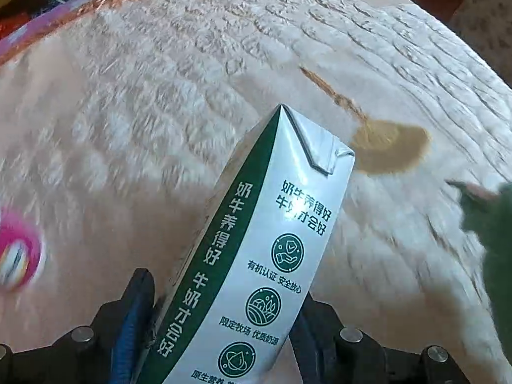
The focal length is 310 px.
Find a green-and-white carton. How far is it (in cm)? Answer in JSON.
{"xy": [232, 304], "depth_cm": 8.1}
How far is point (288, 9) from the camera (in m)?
0.236
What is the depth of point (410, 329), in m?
0.119
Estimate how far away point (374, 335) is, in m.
0.122
